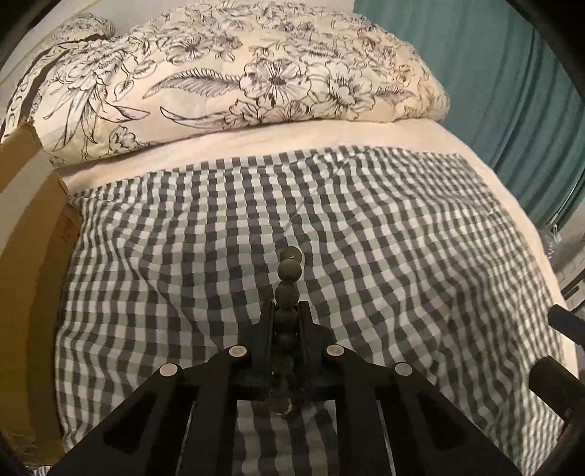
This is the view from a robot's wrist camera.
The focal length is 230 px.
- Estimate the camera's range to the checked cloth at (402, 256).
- Roughly 17.8 cm.
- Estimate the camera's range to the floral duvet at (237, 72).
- Roughly 23.4 cm.
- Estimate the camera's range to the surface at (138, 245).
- Roughly 16.9 cm.
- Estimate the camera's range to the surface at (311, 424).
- Roughly 10.6 cm.
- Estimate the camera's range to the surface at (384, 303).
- Roughly 15.4 cm.
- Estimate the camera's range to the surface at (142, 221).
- Roughly 18.7 cm.
